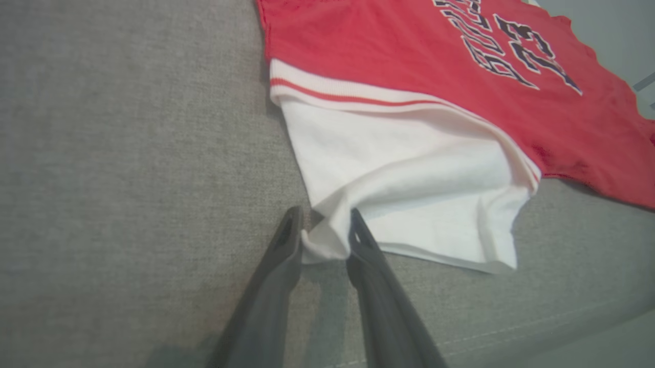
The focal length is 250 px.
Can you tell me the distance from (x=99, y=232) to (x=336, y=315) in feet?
0.282

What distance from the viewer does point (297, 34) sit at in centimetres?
12.0

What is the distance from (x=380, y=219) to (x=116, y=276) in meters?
0.097

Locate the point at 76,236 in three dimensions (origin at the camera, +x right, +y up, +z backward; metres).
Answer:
(-0.078, -0.013, -0.076)

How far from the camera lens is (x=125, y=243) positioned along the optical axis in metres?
0.080

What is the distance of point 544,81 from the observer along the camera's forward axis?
20.3 centimetres

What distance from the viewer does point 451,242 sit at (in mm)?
119

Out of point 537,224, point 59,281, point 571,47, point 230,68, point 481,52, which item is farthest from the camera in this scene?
point 571,47

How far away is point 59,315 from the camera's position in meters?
0.069

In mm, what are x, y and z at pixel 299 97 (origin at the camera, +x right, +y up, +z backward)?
(-12, 43, -109)

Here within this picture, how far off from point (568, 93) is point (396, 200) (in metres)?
0.221

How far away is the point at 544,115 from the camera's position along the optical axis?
0.179 meters

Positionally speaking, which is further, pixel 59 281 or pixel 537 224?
pixel 537 224

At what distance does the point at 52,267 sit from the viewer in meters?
0.071

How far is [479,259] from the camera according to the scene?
12.0cm

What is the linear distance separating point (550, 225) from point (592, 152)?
98mm

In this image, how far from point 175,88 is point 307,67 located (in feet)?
0.189

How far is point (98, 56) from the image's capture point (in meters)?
0.094

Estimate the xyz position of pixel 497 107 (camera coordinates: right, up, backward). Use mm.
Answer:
(104, 54, -149)

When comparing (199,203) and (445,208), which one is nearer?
(199,203)

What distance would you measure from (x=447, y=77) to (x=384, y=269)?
13.2 centimetres

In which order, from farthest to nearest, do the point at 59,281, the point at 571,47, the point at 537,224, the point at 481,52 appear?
the point at 571,47, the point at 481,52, the point at 537,224, the point at 59,281
